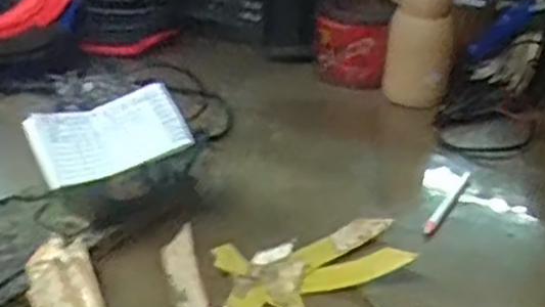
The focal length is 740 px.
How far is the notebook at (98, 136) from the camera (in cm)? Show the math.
Edge pixels: (34, 156), (183, 117)
Actual span ~ 11.7 cm
Apparent span = sqrt((183 - 34)**2 + (156 - 117)**2) = 154 px
Distance = focal length * actual span / apparent span = 740 * 11.7 / 154 = 56.2 cm
